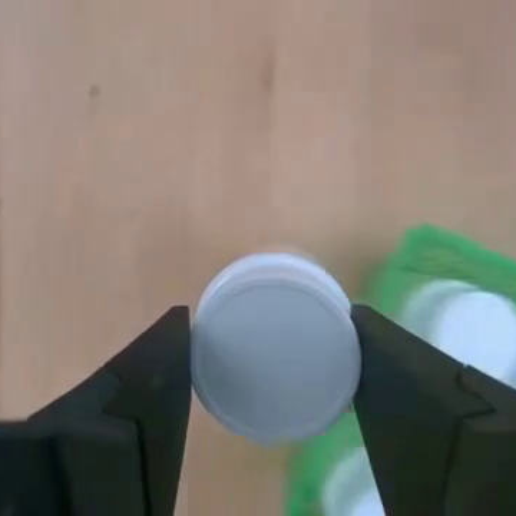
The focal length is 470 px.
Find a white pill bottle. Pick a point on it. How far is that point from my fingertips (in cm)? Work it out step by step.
Where the fingertips would meet: at (254, 337), depth ≈ 10.9 cm
White pill bottle: at (275, 344), depth ≈ 9.3 cm
Forward = object depth − fingertip depth = 9.3 − 10.9 = -1.6 cm
Right of the fingertips ≈ 0.3 cm
Down from the fingertips ≈ -0.1 cm
Total distance = √(forward² + right² + down²) = √((-1.6)² + 0.3² + (-0.1)²) = 1.6 cm
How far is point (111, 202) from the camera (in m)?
0.235
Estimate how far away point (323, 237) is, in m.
0.236
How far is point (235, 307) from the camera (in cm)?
9.3
